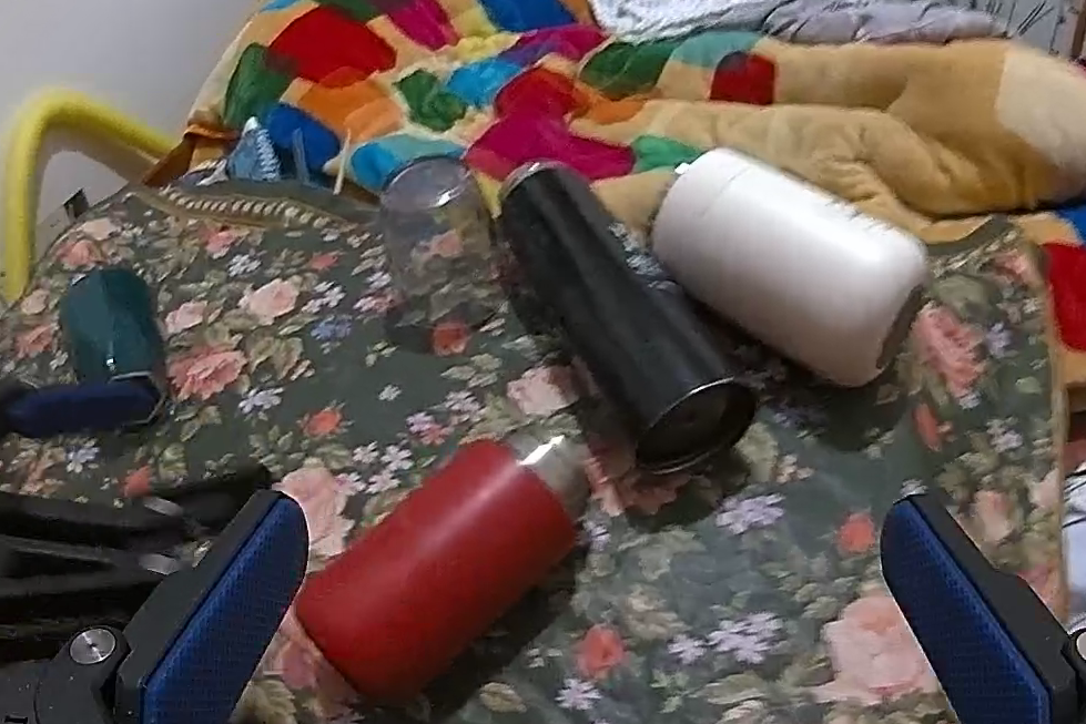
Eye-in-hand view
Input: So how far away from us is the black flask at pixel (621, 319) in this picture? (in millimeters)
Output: 316 millimeters
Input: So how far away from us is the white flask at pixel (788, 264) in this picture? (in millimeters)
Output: 319 millimeters
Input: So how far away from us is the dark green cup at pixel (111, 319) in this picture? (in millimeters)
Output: 348 millimeters
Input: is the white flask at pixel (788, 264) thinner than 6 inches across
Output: Yes
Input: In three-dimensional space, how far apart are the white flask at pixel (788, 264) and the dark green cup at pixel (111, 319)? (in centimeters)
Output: 38.9 centimeters
